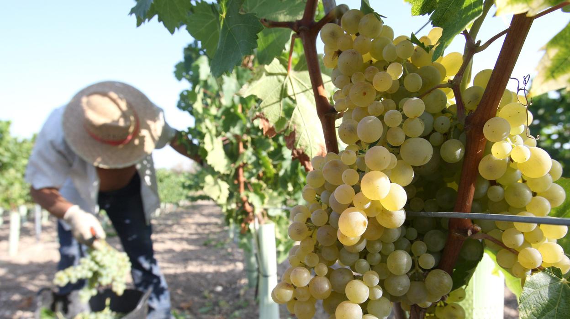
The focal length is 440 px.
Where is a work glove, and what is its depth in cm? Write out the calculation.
Position in the image: (84, 225)
Endpoints: (67, 209), (103, 238)
Span in pixels = √((103 - 67)² + (238 - 209)²) = 46 px
True span ≈ 16.0 cm
Distance = focal length · true span / span in pixels = 440 · 16.0 / 46 = 153.0 cm
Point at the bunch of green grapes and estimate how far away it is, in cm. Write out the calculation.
Position in the image: (97, 271)
Endpoints: (53, 282), (130, 262)
Span in pixels = √((130 - 53)² + (282 - 262)²) = 80 px
True span ≈ 25.6 cm
Distance = focal length · true span / span in pixels = 440 · 25.6 / 80 = 140.8 cm
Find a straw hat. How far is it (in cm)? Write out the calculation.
Position in the image: (112, 124)
Endpoints: (62, 119), (161, 130)
Span in pixels = √((161 - 62)² + (130 - 119)²) = 100 px
True span ≈ 35.1 cm
Distance = focal length · true span / span in pixels = 440 · 35.1 / 100 = 154.4 cm
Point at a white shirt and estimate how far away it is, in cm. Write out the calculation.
Position in the image: (80, 172)
Endpoints: (30, 158), (155, 182)
Span in pixels = √((155 - 30)² + (182 - 158)²) = 127 px
True span ≈ 47.6 cm
Distance = focal length · true span / span in pixels = 440 · 47.6 / 127 = 164.9 cm
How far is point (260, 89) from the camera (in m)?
0.763
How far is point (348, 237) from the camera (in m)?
0.499
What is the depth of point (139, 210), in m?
1.865
